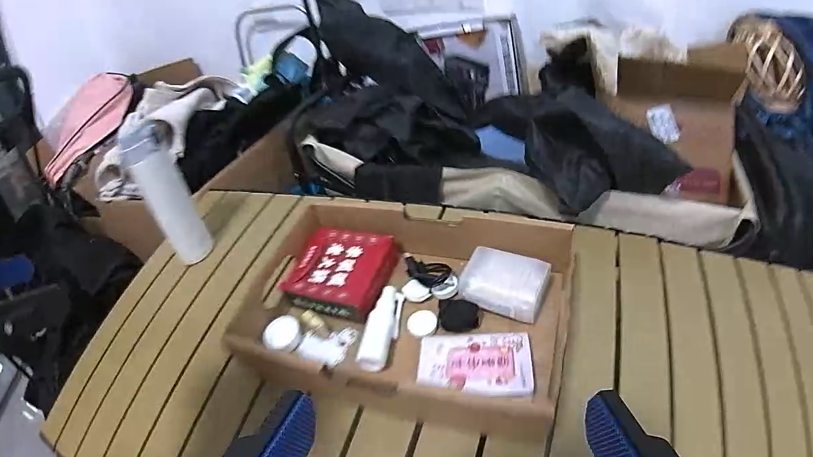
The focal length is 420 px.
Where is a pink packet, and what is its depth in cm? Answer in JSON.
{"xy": [477, 365], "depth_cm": 37.4}
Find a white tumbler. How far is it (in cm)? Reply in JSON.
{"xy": [168, 209], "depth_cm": 46.6}
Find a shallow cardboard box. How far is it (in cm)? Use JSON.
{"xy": [404, 392], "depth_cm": 31.3}
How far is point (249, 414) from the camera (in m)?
0.376
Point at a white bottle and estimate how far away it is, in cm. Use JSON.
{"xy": [381, 328], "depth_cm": 40.4}
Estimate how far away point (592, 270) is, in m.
0.472
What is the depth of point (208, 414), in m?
0.376
